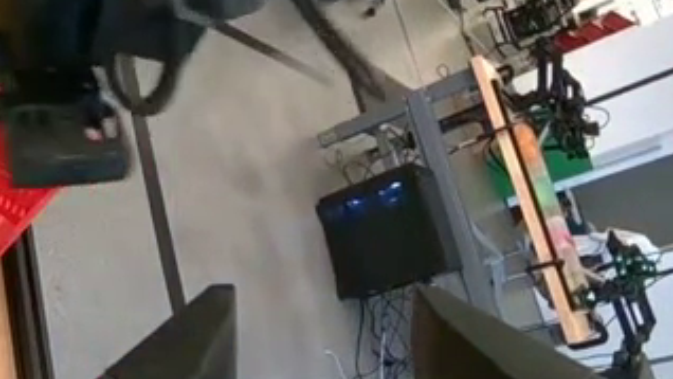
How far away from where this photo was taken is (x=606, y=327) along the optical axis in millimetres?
3013

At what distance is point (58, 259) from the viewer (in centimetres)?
158.9

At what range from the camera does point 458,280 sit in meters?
2.953

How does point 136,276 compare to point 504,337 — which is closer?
point 504,337

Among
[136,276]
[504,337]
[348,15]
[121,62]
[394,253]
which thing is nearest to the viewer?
[504,337]

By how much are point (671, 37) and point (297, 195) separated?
2718 mm

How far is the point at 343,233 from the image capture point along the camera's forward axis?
2.817 meters

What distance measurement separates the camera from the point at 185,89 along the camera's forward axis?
7.688 feet

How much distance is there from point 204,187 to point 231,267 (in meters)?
0.281

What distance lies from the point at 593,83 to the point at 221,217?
9.640ft

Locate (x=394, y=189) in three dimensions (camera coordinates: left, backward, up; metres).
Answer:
(-0.218, -2.759, -0.002)

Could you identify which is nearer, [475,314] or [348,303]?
[475,314]

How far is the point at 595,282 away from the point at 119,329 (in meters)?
2.165

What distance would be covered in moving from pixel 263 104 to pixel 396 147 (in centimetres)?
76.7

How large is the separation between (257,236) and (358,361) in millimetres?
724

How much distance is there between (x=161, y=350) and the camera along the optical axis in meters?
0.080

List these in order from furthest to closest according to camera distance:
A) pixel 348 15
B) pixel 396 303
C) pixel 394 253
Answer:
pixel 348 15 → pixel 396 303 → pixel 394 253

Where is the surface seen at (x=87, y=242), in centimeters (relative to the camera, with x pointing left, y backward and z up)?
(64.1, -169.2, -13.6)

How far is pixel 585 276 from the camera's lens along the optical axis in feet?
9.893

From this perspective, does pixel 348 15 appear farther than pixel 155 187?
Yes

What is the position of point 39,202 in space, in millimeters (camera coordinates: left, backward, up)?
(225, -492, -9)

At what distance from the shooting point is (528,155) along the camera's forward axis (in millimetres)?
2860

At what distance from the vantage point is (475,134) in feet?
10.883
